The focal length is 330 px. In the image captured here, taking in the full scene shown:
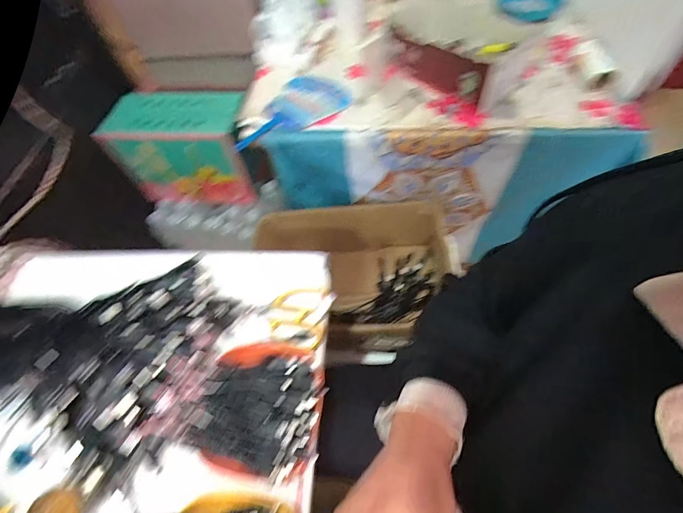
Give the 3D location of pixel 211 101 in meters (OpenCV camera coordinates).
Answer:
(-0.311, -0.373, 0.790)

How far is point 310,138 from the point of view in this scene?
614 mm

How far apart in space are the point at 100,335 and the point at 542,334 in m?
0.461

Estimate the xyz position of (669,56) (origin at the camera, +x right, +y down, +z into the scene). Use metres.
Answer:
(1.034, -0.630, 1.036)

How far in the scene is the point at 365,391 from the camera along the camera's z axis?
1.402 ft

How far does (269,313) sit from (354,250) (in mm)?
449

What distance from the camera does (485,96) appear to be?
24.00 inches

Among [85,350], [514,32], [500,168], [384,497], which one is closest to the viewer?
[384,497]

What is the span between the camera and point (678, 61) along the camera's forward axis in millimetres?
1066

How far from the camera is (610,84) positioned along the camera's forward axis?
606 mm

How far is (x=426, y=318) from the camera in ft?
1.093

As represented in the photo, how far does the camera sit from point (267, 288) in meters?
0.467

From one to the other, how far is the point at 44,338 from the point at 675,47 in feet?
5.543

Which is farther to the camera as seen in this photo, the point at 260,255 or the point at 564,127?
the point at 564,127

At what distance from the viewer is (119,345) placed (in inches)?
14.94

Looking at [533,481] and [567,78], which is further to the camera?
[567,78]

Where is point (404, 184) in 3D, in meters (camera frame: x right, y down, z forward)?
(0.134, -0.153, 0.699)

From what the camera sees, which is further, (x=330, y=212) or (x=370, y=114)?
(x=330, y=212)

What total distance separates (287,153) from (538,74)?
20.13 inches

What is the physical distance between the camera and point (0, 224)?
1.801ft

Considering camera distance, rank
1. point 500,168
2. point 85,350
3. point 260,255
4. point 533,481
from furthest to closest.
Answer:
point 500,168
point 260,255
point 85,350
point 533,481

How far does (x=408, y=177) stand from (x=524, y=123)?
0.222 meters

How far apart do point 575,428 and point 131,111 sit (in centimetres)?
98.7
